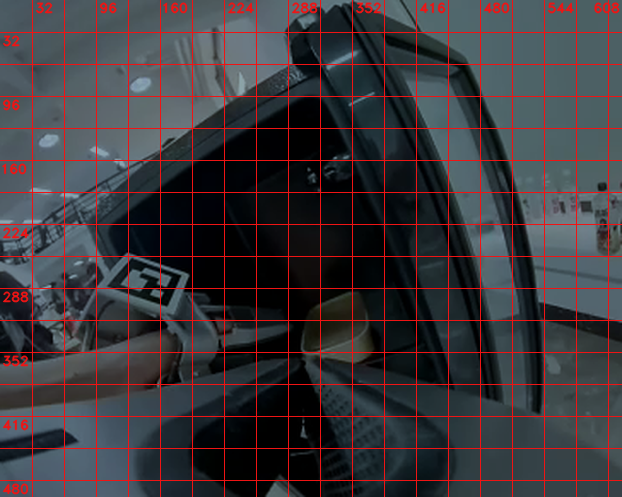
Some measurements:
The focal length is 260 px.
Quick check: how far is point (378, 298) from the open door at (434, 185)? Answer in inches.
~19.7 in.
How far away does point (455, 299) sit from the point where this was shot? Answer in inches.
~8.6 in.
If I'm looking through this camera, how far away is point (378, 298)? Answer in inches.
~25.5 in.
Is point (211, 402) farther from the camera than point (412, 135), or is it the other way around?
Point (412, 135).
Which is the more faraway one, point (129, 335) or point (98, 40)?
Point (98, 40).
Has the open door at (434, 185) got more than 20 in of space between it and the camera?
No.
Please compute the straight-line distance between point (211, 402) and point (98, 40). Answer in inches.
~126.4 in.
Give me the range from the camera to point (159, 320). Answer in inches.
~7.7 in.
